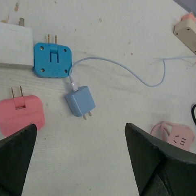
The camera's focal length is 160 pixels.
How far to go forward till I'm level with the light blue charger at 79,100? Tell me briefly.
Around 10.3 cm to go.
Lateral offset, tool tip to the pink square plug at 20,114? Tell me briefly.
Just about 9.6 cm to the left.
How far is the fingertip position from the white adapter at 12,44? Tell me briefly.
My estimate: 15.7 cm.
